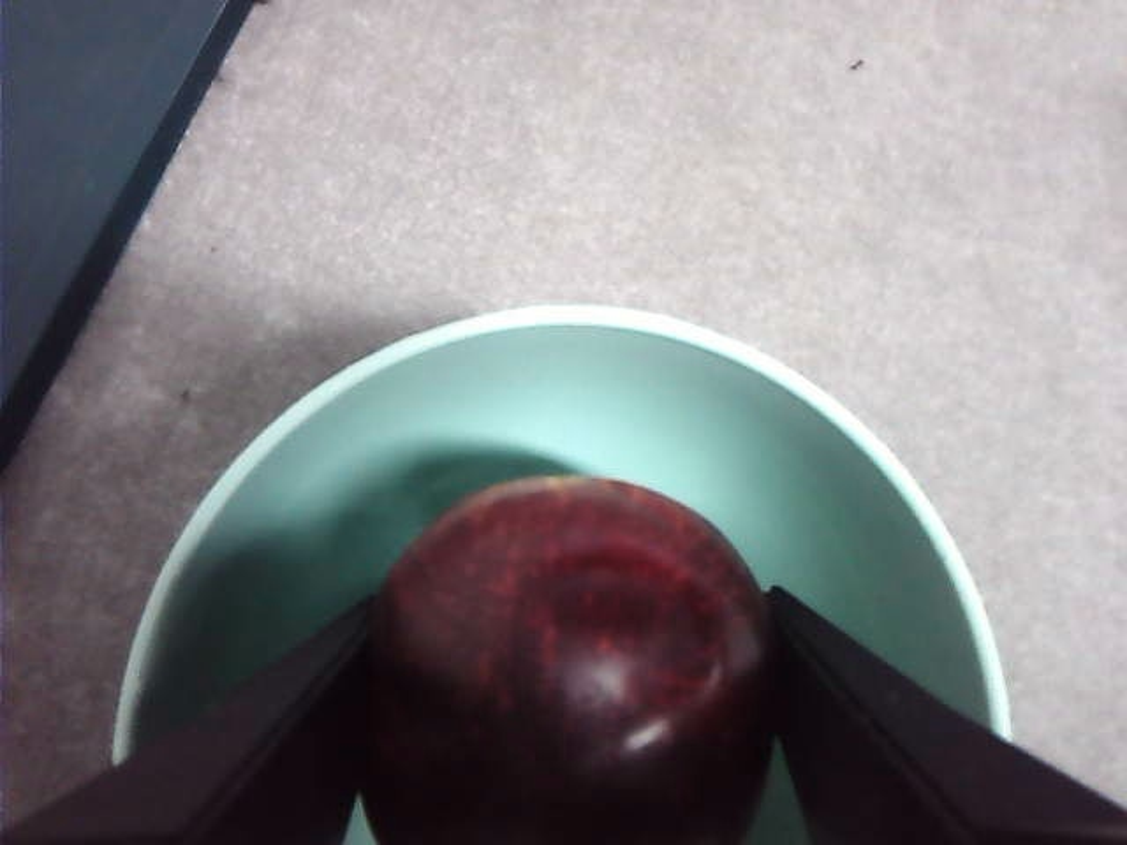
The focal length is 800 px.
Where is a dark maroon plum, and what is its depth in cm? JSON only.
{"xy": [573, 632], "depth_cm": 9.1}
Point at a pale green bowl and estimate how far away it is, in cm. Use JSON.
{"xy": [652, 400], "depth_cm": 14.4}
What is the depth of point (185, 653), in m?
0.113
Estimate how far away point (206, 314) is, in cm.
18.1
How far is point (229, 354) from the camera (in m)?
0.179
